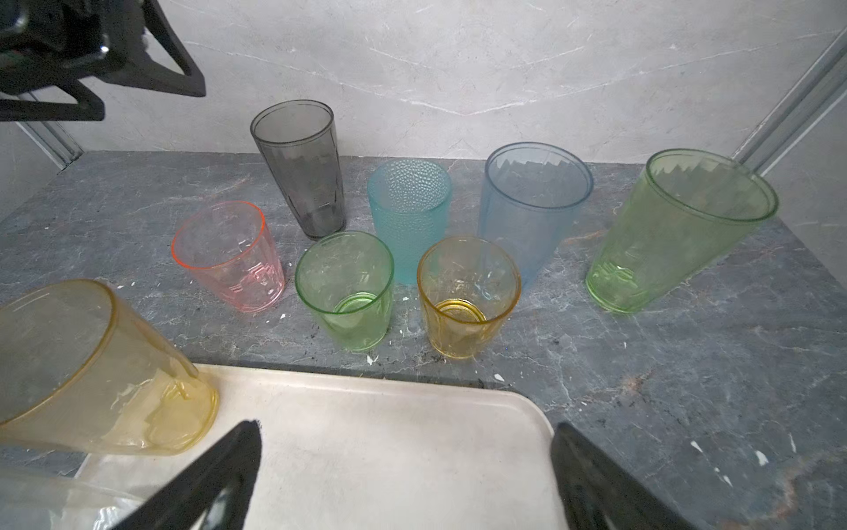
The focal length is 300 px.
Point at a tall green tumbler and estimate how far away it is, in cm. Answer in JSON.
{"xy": [672, 212], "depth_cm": 22.0}
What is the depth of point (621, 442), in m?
0.25
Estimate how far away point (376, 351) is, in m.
0.30
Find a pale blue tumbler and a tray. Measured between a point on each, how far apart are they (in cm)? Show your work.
Pale blue tumbler: pixel (401, 219), depth ≈ 26.0 cm
Tray: pixel (380, 453), depth ≈ 24.6 cm
Gap across the image ≈ 18.4 cm
Depth gap = 26.0 - 24.6 = 1.4 cm
Straight-line distance = √(gap across the image² + depth gap²) = √(18.4² + 1.4²) = 18.5 cm
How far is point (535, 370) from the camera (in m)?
0.29
